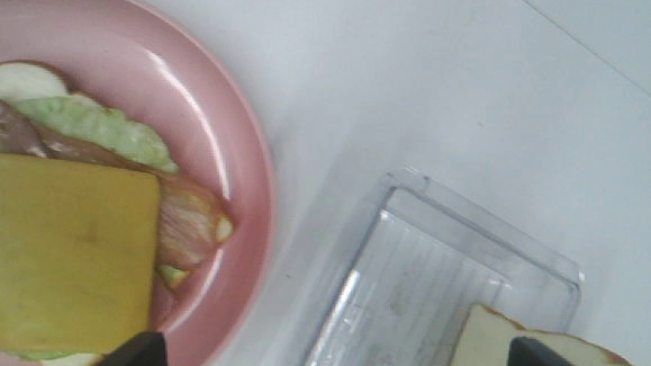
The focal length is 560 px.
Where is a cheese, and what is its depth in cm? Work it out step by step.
Location: (70, 226)
Edge pixels: (70, 162), (70, 351)
Apparent span = 351 − 162 = 189 px
True span ≈ 8.0 cm
Distance = focal length × true span / apparent span = 560 × 8.0 / 189 = 23.7 cm
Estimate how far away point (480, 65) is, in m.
0.349
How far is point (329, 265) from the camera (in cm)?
32.1
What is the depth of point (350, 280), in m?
0.327
